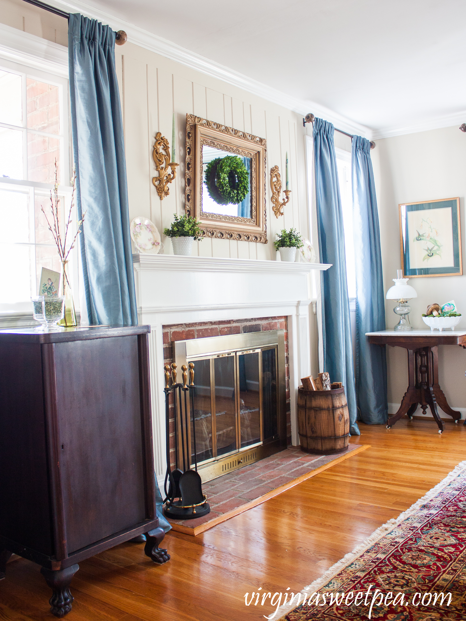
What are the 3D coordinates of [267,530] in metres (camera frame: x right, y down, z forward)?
(0.17, 1.08, 2.66)

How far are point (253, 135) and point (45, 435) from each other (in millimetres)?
2704

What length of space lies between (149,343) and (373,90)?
2.76 meters

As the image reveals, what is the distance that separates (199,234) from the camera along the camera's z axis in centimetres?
336

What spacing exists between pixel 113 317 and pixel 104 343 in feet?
1.71

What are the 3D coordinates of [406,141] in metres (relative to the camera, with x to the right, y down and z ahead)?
(1.68, -1.63, 5.25)

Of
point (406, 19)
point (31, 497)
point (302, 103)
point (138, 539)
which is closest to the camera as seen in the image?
point (31, 497)

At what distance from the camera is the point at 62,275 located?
260 cm

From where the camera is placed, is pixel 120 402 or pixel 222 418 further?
pixel 222 418

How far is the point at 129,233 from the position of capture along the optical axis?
9.29ft

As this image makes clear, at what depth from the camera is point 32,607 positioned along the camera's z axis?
2.03m

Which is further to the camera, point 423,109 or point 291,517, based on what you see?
point 423,109

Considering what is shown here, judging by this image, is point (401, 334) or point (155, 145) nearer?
point (155, 145)

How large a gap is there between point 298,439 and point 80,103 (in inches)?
110

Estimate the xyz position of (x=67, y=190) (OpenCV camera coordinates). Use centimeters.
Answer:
(-85, -62, 279)

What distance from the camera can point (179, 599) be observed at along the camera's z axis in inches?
80.6

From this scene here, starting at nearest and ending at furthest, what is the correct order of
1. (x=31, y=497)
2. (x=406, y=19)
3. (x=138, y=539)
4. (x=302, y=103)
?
(x=31, y=497) < (x=138, y=539) < (x=406, y=19) < (x=302, y=103)

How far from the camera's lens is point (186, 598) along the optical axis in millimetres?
2051

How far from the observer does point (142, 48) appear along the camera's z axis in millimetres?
3148

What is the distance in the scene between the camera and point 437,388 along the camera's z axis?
4773mm

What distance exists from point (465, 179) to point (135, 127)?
3.27 m

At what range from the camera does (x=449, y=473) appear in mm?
3402

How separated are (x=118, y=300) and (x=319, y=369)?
2.20 metres
